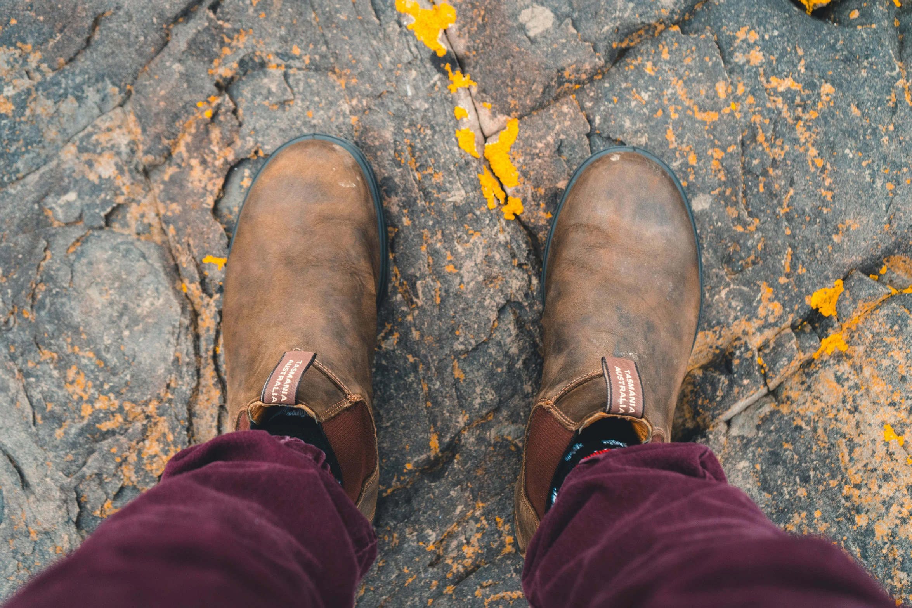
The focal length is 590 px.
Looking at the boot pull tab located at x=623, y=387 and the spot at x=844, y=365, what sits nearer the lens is the boot pull tab located at x=623, y=387.
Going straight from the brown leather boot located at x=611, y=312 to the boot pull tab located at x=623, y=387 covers 7.1 cm.
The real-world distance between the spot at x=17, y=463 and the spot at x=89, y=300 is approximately 13.0 cm.
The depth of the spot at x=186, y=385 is 42.6 cm.
